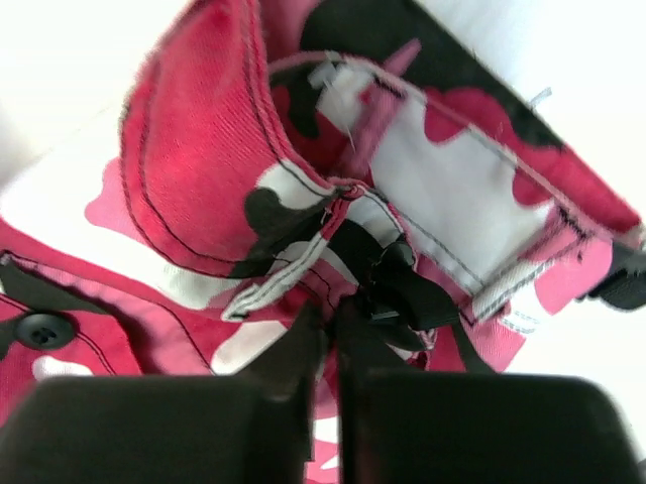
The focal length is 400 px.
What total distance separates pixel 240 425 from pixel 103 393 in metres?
0.013

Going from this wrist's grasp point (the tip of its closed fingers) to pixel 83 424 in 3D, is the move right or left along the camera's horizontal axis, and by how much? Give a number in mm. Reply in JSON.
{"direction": "left", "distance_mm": 19}

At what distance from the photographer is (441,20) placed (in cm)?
12.3

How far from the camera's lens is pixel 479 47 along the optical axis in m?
0.123

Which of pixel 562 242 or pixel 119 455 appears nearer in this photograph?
pixel 119 455

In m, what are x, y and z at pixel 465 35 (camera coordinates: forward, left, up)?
(0.123, -0.045, 0.064)

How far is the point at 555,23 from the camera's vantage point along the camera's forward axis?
0.120 metres

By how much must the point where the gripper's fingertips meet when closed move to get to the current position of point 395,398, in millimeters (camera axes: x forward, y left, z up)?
(-111, -9, 9)

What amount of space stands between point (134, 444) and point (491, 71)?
5.21 inches

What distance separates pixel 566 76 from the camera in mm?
125

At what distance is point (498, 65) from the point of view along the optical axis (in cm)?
12.4

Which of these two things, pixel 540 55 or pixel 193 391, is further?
pixel 540 55

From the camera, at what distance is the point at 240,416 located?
3.8 cm

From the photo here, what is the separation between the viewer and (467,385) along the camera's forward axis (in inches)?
1.50

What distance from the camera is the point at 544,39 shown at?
12.1 cm

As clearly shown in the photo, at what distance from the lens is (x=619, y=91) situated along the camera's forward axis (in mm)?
126

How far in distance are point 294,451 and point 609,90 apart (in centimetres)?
13.9

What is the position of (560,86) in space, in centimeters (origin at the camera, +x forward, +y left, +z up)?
(12.6, -7.5, 5.0)

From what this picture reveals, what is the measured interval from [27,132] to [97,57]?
46 millimetres

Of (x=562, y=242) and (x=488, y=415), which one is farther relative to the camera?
(x=562, y=242)

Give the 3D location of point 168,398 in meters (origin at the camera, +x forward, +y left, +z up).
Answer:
(0.038, 0.014, -0.014)

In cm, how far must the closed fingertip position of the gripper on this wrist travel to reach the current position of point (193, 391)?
11.1

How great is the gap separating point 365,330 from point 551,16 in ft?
0.351
